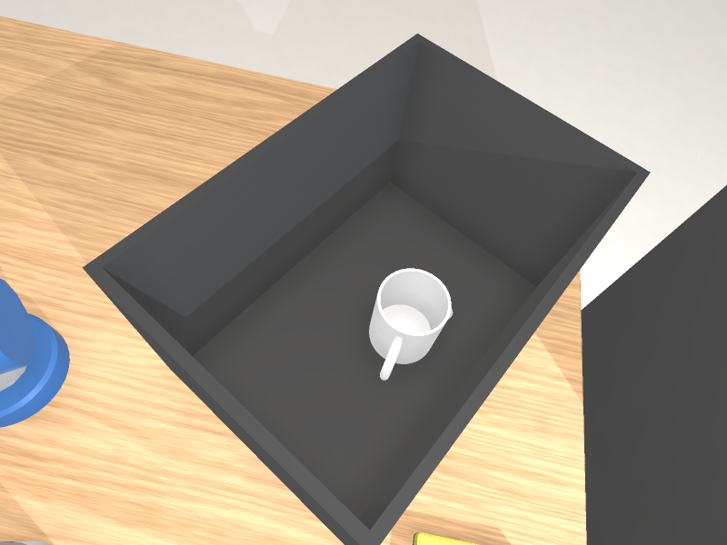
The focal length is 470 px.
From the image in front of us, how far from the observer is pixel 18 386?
45.8 centimetres

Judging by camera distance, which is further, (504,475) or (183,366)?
(504,475)

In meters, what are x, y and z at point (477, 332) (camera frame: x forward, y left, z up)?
(0.563, -0.136, -0.072)

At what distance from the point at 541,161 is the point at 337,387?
0.317 metres

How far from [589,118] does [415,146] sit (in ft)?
4.852

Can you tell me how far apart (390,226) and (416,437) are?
26.9 centimetres

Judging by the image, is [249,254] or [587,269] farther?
[587,269]

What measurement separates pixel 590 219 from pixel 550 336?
0.529 ft

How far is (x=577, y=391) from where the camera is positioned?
541 millimetres

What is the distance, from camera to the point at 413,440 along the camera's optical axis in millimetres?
496

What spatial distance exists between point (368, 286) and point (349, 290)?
2.4cm

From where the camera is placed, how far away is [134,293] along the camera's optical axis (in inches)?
14.61

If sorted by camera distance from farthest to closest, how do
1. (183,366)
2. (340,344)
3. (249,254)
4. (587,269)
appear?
(587,269), (340,344), (249,254), (183,366)

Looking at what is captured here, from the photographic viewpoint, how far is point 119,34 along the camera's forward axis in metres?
1.770

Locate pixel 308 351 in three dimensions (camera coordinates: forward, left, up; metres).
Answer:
(0.533, 0.062, -0.090)

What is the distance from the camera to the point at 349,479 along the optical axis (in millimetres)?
472

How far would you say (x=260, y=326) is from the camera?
0.543m

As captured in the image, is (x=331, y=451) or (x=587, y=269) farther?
(x=587, y=269)

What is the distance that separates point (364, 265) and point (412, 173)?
5.44 inches

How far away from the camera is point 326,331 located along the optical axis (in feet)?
1.796

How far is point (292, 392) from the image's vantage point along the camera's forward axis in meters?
0.509

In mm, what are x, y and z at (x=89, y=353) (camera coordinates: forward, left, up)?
(514, 298, -88)

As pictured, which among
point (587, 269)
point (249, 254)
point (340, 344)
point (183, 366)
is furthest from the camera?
point (587, 269)
